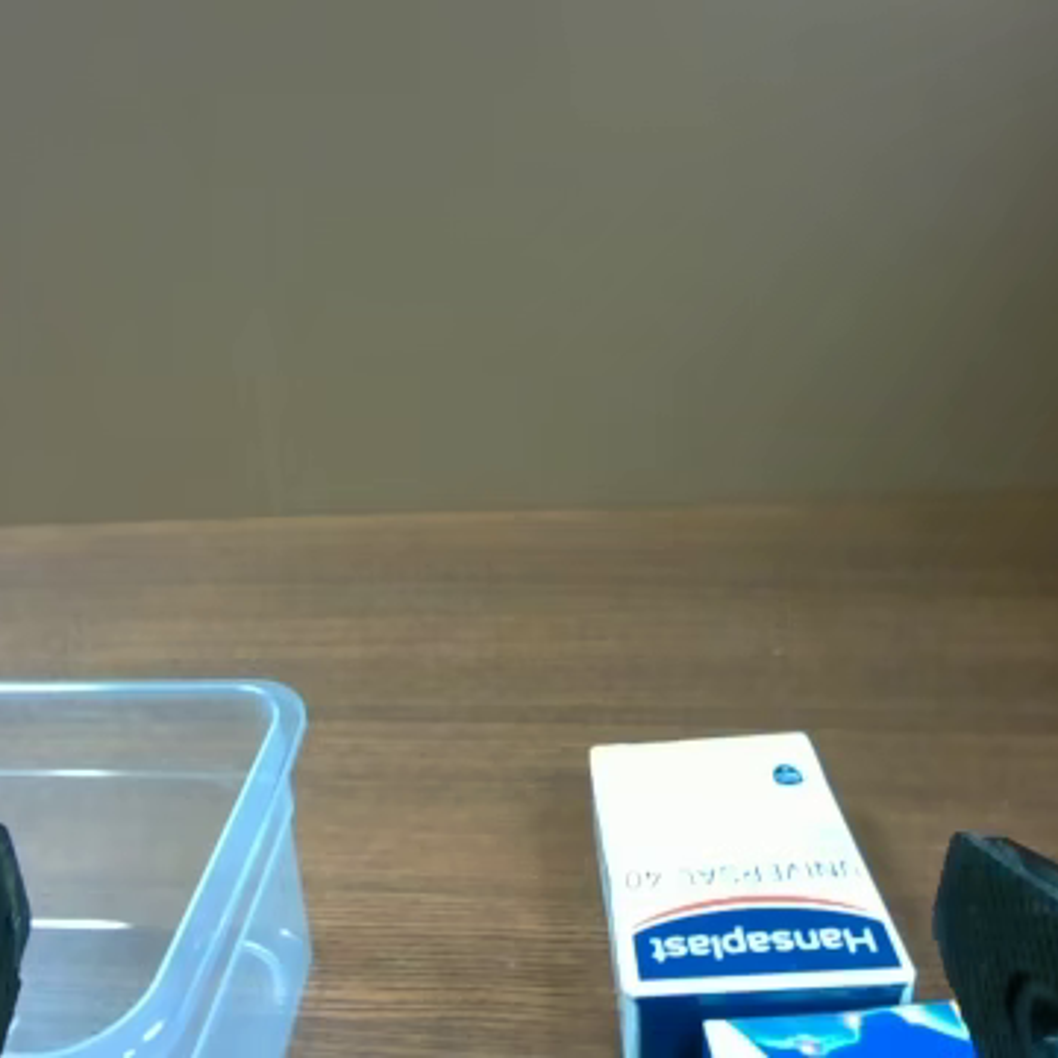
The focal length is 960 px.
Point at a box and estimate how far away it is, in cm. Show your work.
Location: (745, 912)
Endpoints: (605, 906), (868, 875)
Span in pixels = √((868 - 605)² + (906 - 875)²) = 265 px
Actual span ≈ 8.0 cm
Depth = focal length · actual span / span in pixels = 960 · 8.0 / 265 = 29.0 cm
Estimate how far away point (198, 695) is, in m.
0.286
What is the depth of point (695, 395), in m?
0.599
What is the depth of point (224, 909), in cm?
20.7
